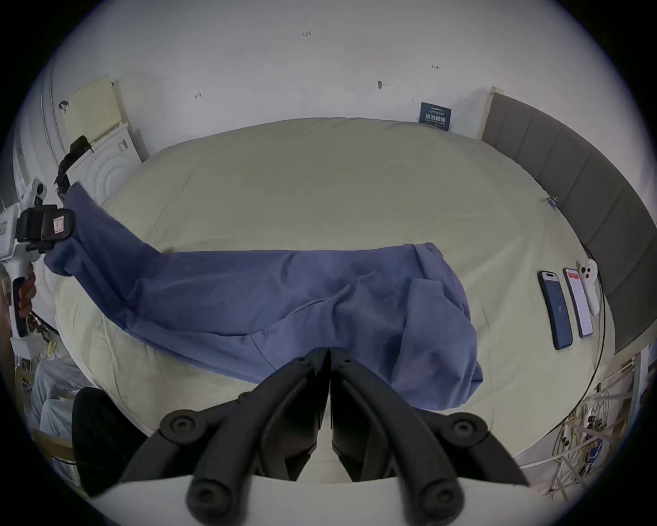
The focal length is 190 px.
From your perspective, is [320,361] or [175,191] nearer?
[320,361]

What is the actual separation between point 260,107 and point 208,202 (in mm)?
808

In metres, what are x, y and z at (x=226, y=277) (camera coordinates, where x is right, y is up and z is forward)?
(-0.125, -0.017, 0.218)

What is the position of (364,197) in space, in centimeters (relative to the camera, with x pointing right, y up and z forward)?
(6.3, 11.6, 32.6)

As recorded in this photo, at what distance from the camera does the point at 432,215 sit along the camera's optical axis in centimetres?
29.7

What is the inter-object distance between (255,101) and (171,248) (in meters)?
0.938

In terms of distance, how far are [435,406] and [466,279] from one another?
6.87 inches

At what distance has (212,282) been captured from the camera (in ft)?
0.699

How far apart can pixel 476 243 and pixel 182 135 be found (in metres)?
1.525

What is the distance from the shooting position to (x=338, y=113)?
0.792 metres

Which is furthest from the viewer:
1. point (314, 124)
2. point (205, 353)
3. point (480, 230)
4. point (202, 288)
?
point (314, 124)

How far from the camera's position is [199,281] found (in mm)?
212

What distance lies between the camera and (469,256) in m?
0.244

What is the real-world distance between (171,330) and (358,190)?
14.30 inches

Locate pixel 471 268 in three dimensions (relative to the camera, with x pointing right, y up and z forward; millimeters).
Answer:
(206, -8, 232)

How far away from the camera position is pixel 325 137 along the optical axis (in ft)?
1.776

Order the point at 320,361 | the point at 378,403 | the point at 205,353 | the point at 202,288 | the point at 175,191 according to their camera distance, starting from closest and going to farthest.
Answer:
1. the point at 378,403
2. the point at 320,361
3. the point at 205,353
4. the point at 202,288
5. the point at 175,191

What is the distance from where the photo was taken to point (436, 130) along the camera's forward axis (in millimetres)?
655

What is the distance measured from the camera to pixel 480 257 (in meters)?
0.242

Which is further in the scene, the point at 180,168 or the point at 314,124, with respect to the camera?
the point at 314,124

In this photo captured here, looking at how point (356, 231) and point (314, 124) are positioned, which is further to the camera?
point (314, 124)

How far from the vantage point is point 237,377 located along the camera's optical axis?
165mm

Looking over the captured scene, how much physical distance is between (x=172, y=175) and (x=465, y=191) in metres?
0.878
